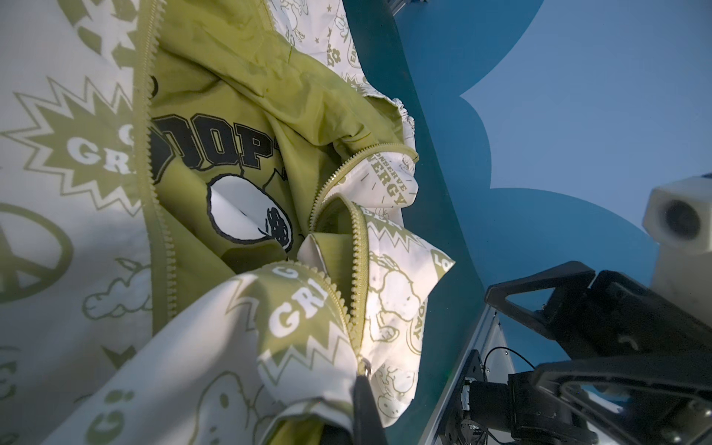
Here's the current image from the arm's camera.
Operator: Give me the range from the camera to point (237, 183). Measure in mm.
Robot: roughly 210mm
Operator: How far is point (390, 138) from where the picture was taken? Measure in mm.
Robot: roughly 302mm
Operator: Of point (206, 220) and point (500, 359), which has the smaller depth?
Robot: point (206, 220)
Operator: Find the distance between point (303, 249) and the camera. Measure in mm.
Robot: roughly 150mm
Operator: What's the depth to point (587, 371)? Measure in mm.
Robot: roughly 148mm
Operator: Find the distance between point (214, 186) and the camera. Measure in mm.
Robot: roughly 195mm
